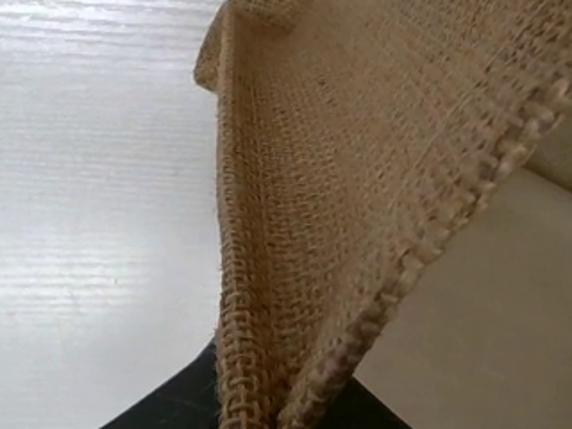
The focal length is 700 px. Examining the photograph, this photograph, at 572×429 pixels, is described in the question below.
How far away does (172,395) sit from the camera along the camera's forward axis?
95mm

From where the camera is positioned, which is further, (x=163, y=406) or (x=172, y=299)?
(x=172, y=299)

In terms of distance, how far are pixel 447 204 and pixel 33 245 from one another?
27.0cm

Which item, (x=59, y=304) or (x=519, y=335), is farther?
(x=59, y=304)

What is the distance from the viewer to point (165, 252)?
1.029 feet

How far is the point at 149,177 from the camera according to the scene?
0.306 m

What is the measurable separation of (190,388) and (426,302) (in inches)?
5.98

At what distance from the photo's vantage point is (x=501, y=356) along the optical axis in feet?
0.763

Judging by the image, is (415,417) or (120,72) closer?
(415,417)

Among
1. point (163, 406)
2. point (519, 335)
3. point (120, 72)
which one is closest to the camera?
point (163, 406)

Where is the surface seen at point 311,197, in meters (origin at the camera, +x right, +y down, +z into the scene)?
(0.004, -0.003, 0.112)

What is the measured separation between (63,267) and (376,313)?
10.28 inches

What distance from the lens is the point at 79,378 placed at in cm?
32.7

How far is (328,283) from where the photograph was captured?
9.8 centimetres

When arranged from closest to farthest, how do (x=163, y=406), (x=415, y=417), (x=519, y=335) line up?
(x=163, y=406), (x=415, y=417), (x=519, y=335)

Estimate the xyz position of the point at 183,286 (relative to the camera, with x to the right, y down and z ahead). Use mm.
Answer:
(-46, 33, 317)

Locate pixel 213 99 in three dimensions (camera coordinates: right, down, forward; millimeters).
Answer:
(-31, -49, 300)

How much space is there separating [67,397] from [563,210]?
241 millimetres

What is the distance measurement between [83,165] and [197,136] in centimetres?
5.1

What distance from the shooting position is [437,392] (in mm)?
216

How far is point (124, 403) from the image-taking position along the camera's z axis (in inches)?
12.99

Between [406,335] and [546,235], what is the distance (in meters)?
0.089

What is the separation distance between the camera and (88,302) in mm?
319
